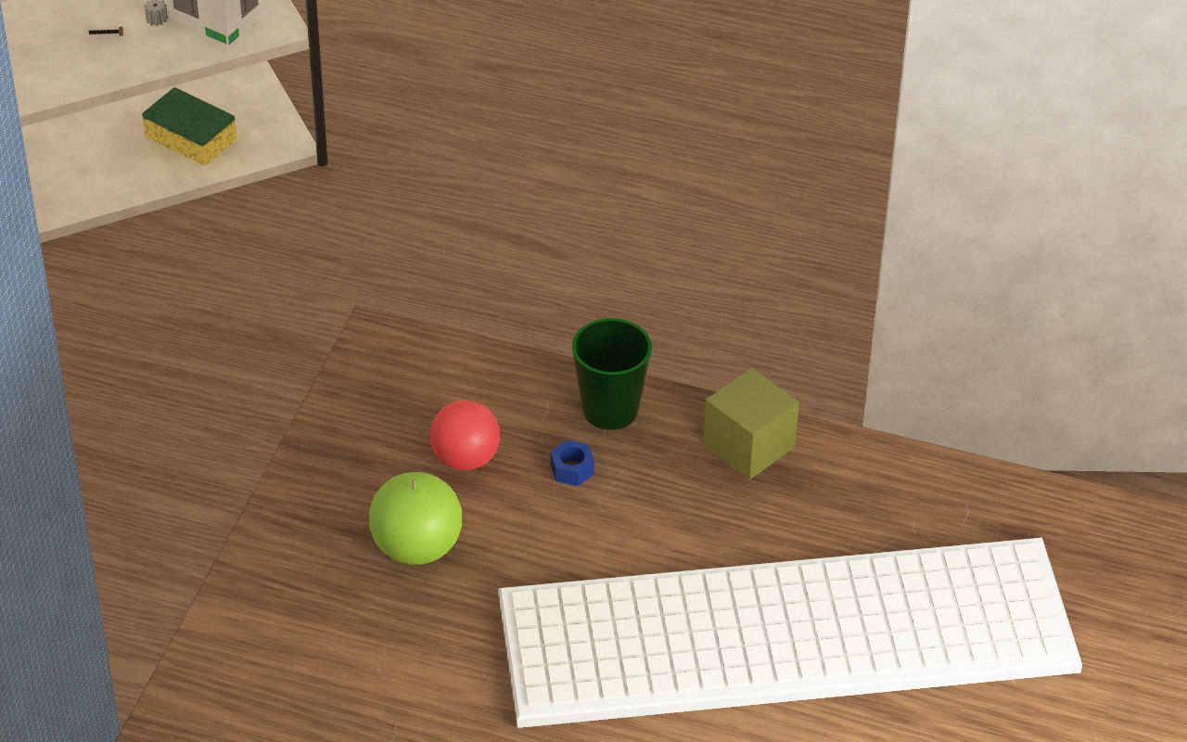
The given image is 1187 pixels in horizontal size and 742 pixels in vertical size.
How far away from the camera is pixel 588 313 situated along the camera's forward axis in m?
3.62

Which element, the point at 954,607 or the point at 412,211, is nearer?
the point at 954,607

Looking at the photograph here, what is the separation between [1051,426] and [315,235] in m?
0.95

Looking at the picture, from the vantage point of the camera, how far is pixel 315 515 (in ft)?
7.83

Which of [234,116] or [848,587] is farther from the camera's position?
[234,116]

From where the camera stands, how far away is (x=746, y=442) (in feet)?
7.86

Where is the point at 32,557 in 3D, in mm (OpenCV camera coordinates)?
(-528, 176, 2804)

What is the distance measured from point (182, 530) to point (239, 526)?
3.301 feet

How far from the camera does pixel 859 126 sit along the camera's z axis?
12.697 feet

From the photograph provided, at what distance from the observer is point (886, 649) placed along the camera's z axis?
2.27 meters

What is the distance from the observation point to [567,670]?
2.26 metres

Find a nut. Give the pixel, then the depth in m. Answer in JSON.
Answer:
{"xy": [572, 454], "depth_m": 2.426}

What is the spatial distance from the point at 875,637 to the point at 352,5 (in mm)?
1964

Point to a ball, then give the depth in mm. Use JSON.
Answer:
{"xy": [465, 435], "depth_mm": 2383}

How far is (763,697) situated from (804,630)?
6.9 centimetres

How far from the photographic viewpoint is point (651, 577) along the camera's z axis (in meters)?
2.33

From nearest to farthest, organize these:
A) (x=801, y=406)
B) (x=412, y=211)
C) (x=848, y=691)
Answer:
(x=848, y=691) < (x=801, y=406) < (x=412, y=211)

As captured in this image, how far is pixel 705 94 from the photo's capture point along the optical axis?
154.03 inches

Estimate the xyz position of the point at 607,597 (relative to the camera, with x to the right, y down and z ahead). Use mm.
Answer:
(11, 176, 2311)
